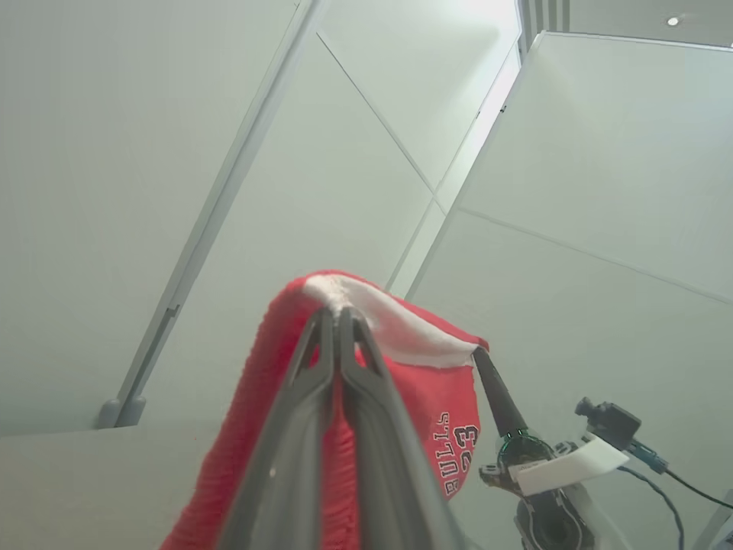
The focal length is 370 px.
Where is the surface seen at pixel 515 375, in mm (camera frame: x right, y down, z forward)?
(419, 285, 1079)

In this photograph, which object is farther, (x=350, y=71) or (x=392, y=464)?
(x=350, y=71)

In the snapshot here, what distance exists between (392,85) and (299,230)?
1.824 ft

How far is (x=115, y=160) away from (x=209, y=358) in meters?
0.59

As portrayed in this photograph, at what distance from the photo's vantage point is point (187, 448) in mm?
644

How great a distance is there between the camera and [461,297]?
119.6 centimetres

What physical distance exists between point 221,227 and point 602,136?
1.13 meters

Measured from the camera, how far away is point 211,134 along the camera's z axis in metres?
0.81

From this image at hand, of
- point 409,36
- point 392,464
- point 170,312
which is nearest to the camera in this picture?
point 392,464

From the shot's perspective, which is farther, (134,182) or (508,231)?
(508,231)

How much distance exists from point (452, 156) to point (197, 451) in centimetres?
152.8

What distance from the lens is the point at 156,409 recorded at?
0.95 m

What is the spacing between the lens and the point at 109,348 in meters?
0.78

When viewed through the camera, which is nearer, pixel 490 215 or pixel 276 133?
pixel 276 133

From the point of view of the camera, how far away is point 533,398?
1.04m

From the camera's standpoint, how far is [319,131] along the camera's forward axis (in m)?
1.05

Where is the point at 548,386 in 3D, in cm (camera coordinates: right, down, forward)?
(49.6, 30.6, 104.0)

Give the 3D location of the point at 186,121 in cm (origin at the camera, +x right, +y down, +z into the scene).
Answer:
(-36.6, -31.2, 74.9)

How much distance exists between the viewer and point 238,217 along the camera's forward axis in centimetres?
94.5

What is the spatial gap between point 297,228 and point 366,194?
336 millimetres

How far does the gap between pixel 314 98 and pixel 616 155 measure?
0.88 meters

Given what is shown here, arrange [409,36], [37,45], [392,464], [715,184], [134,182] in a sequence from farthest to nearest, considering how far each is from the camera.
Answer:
[409,36] → [715,184] → [134,182] → [37,45] → [392,464]

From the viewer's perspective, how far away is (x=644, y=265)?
103.5cm
